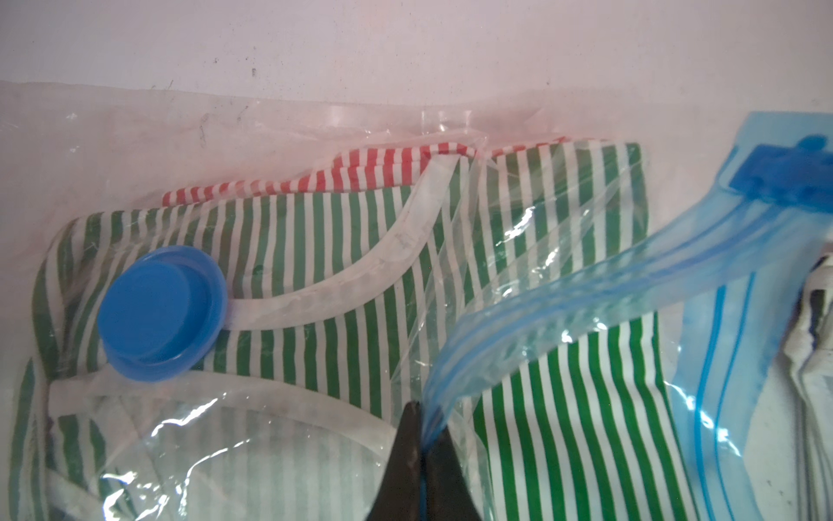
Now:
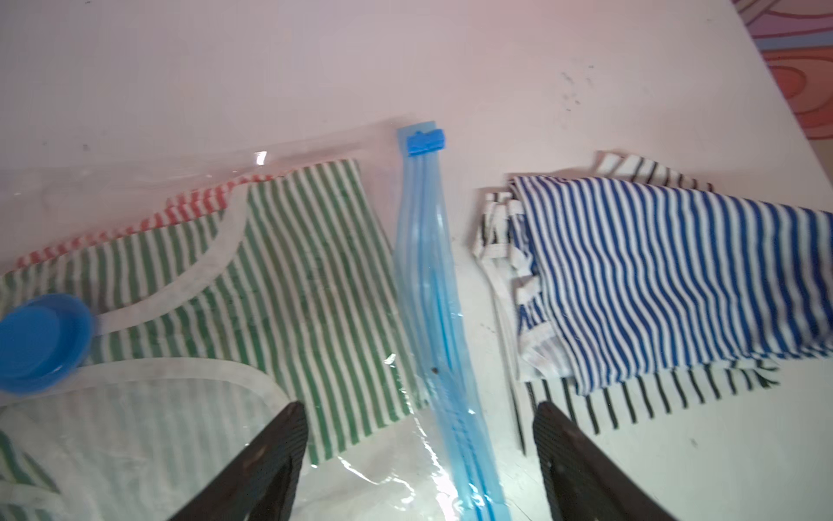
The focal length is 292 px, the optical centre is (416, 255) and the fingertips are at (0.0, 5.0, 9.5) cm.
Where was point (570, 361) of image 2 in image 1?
out of view
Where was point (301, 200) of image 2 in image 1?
[531, 199]
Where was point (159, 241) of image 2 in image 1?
[319, 212]
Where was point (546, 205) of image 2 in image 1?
out of view
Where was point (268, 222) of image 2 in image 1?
[469, 222]
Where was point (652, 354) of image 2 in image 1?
out of view
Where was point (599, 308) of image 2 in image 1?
out of view
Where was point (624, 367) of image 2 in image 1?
out of view
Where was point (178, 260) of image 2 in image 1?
[336, 247]
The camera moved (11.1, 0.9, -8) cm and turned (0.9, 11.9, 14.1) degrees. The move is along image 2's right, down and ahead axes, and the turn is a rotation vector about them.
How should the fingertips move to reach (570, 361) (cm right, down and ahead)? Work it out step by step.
Match in image 1: out of view, so can't triangulate
Depth by eye ≈ 25.1 cm
Right of the camera ≈ 13.2 cm
Down from the camera ≈ 8.5 cm
Offset = (right, down, depth) − fingertips = (13.2, 8.5, 25.1) − (0.0, 5.0, 9.5) = (13.2, 3.5, 15.6) cm
Would closing now pinch that exact spot? no
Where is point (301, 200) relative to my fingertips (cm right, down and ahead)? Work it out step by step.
Match in image 1: (531, 199)
Lens distortion: small
Corrected for the turn = (531, 199) rotated by (-0.9, -11.9, -14.1) degrees = (450, 189)
Shift in x = 450 − 301 = 149 px
Pixels from centre = 450 − 416 = 34 px
Depth = (focal length × move right − pixels from centre × move ahead) ÷ shift = (292 × 11.1 − 34 × (-8)) ÷ 149 = (3241.2 − (-272)) ÷ 149 = 3513.2 ÷ 149 = 23.6 cm
Right of the camera ≈ -9.4 cm
Down from the camera ≈ -4.2 cm
Offset = (right, down, depth) − fingertips = (-9.4, -4.2, 23.6) − (0.0, 5.0, 9.5) = (-9.4, -9.2, 14.1) cm
Would closing now pinch that exact spot? no
